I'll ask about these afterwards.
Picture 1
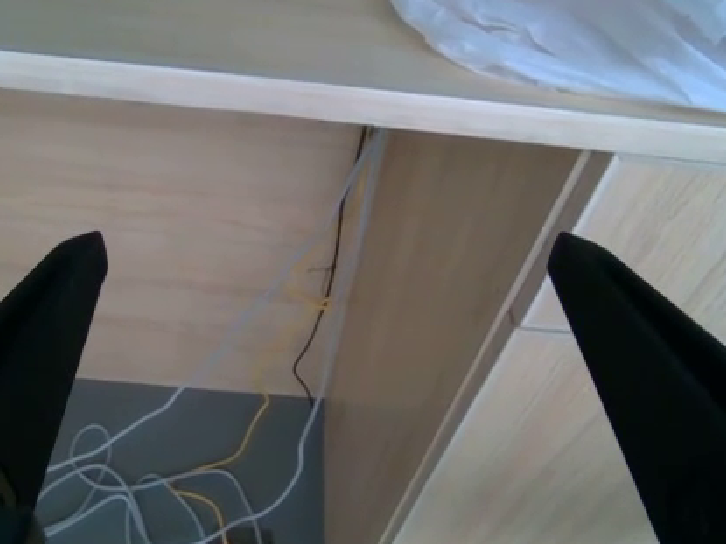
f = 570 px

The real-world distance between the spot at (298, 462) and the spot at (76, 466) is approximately 42.0 centimeters.
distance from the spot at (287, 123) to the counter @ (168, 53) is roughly 54.3 centimeters
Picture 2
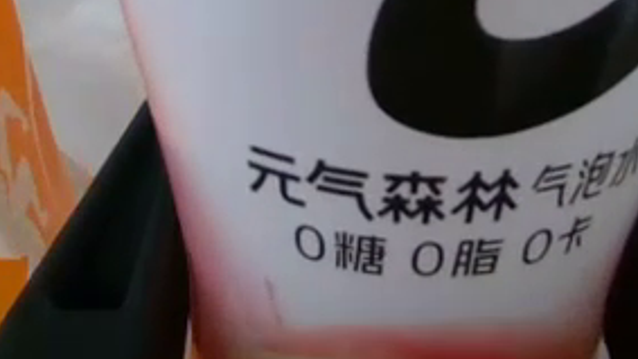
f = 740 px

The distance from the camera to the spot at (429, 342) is 7.9 centimeters.
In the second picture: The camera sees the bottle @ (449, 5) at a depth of 5.3 centimeters.
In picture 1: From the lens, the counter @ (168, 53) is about 27.3 centimeters away.
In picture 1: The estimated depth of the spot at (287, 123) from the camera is 80.6 centimeters.
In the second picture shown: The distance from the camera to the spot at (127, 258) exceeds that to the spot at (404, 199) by 2.6 centimeters.
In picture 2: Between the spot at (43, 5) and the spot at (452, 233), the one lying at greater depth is the spot at (43, 5).
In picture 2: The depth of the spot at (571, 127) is 6.2 centimeters.
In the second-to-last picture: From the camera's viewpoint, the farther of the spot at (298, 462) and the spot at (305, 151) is the spot at (298, 462).
